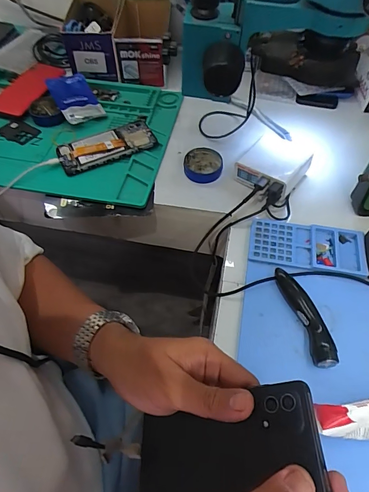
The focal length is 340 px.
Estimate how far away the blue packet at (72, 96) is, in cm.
63.7
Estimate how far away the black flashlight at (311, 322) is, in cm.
39.8
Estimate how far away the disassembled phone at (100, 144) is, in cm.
57.5
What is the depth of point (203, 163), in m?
0.54
